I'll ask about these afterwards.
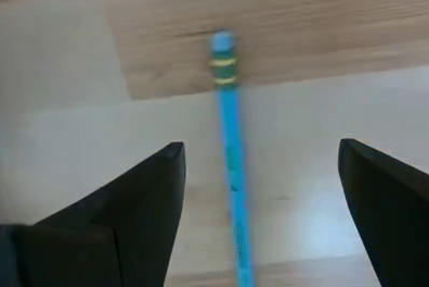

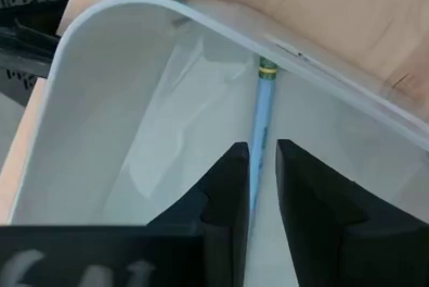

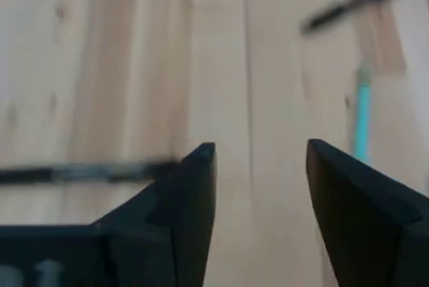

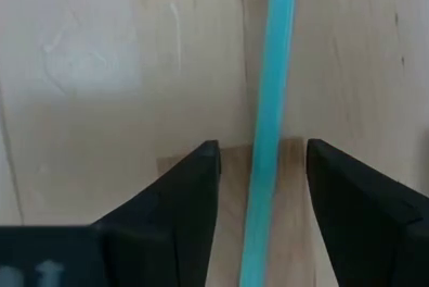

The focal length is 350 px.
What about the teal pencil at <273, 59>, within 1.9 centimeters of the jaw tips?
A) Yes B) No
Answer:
B
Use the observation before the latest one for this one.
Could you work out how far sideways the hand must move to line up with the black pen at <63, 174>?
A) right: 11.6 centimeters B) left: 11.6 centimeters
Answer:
B
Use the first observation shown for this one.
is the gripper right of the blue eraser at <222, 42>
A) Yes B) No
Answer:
A
